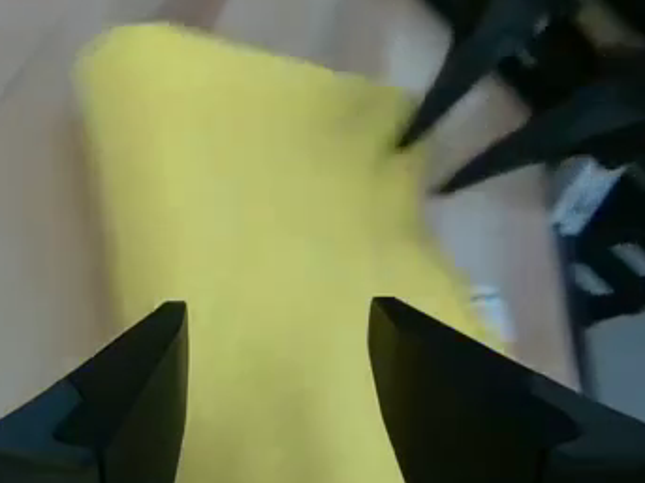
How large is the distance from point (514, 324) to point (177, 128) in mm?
194

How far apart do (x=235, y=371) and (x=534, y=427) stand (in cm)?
12.3

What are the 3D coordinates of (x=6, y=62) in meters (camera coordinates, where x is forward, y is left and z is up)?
(0.158, 0.089, 0.050)

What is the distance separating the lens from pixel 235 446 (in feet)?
0.554

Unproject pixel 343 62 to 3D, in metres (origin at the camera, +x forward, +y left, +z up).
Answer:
(0.300, -0.009, 0.087)

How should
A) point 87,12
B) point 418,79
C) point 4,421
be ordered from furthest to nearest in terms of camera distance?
point 418,79 > point 87,12 > point 4,421

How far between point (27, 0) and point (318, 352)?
145 millimetres

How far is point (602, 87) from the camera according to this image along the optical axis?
193 mm

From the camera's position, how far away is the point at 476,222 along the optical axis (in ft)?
1.052

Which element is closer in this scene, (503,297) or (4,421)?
(4,421)

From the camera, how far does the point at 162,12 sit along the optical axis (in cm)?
21.8

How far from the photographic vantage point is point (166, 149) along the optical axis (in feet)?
0.555

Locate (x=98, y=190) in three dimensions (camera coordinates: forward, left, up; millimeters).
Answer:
(162, 62, 14)

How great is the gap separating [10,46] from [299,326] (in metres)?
0.124

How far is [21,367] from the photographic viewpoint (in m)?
0.127

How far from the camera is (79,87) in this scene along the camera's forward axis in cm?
17.3

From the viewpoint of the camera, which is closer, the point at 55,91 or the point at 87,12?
the point at 55,91

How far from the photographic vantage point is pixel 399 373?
9.4 cm

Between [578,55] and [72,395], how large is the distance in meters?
0.206

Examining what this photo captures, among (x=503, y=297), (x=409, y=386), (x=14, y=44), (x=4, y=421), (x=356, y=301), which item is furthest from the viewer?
(x=503, y=297)

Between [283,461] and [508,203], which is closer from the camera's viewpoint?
[283,461]

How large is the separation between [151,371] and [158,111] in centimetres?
11.3

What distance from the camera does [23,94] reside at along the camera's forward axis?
6.18 inches
